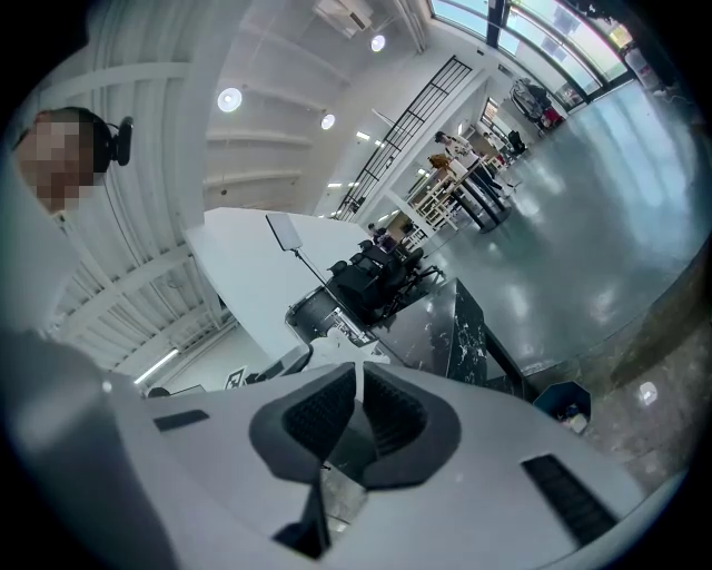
Question: What's the distance to the spot at <204, 325> from the camera position?
A. 3.21 m
B. 1.55 m
C. 0.75 m
D. 6.67 m
Answer: A

Question: Between the spot at <279, 194> and the spot at <249, 273>, which is further from where the shot was taken?
A. the spot at <279, 194>
B. the spot at <249, 273>
Answer: A

Question: Camera distance of the spot at <495, 307>?
A. 0.99 m
B. 0.67 m
C. 2.16 m
D. 1.46 m
Answer: A

Question: Distance of the spot at <373, 287> from the lens?
A. 4.21 m
B. 2.03 m
Answer: B

Question: How much distance separates the camera from the spot at <283, 286>?
A. 0.89 m
B. 1.33 m
C. 0.60 m
D. 1.99 m
Answer: D

Question: Estimate the distance between the camera and the spot at <386, 170>.
A. 3.22 m
B. 14.23 m
C. 8.67 m
D. 5.28 m
Answer: D

